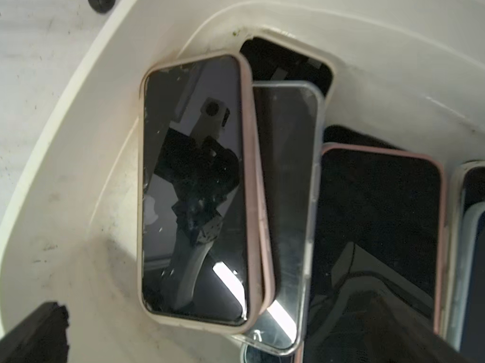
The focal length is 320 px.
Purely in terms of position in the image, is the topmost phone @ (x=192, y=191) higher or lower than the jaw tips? higher
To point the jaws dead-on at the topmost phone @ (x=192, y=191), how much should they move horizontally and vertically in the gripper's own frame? 16 mm left, 36 mm down
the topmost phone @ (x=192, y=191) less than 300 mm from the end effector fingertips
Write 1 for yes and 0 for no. 1
